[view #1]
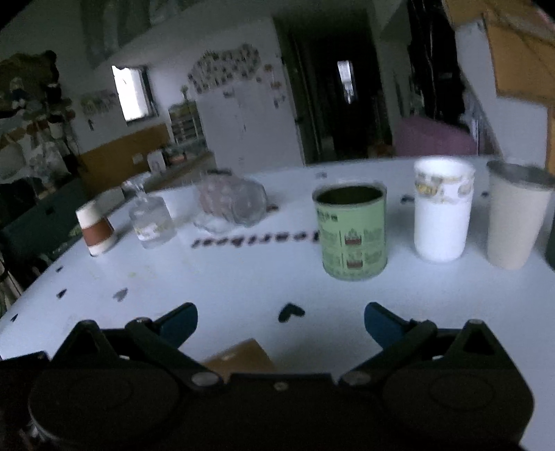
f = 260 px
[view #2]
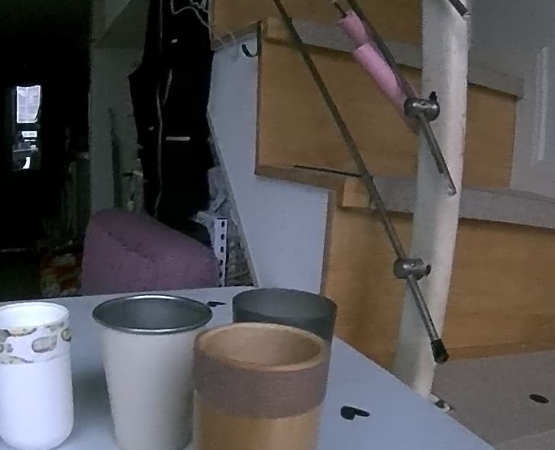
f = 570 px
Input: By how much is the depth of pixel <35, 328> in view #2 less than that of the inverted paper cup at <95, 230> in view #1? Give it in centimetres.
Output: 9.3 centimeters
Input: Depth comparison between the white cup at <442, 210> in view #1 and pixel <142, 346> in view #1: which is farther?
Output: the white cup at <442, 210> in view #1
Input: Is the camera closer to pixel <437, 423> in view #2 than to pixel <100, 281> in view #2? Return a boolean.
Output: true
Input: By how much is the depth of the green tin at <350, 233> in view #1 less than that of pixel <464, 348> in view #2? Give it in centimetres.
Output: 58.0 centimeters
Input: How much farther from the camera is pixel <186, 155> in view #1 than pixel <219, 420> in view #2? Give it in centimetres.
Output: 239.1 centimeters
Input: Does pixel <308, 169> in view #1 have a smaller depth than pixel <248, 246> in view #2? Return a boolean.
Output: true
